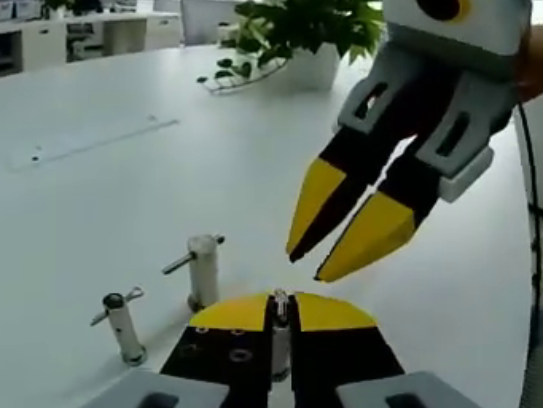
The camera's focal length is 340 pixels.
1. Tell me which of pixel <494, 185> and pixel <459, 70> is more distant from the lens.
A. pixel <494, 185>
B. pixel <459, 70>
A.
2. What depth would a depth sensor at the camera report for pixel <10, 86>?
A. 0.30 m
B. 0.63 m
B.
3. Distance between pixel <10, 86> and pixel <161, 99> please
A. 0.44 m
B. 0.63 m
A.
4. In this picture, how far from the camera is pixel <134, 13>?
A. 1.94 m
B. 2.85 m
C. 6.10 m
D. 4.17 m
B.
